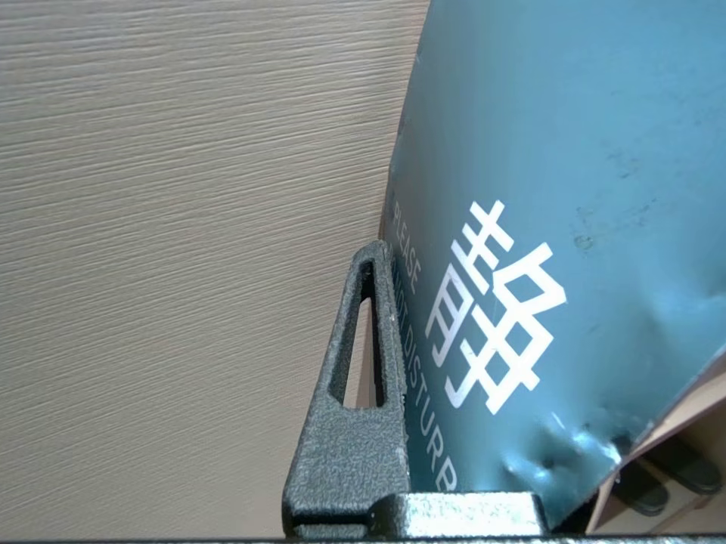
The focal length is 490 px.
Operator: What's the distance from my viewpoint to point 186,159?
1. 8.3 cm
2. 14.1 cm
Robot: 2.
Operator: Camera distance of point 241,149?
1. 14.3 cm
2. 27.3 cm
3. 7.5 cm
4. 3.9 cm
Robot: 1.
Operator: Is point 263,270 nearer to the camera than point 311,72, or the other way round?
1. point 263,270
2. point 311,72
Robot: 2.
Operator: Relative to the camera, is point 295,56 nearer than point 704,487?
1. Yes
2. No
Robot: 1.
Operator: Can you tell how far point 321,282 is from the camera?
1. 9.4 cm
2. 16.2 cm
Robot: 2.
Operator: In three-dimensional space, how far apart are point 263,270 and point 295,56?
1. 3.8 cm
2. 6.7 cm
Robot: 2.
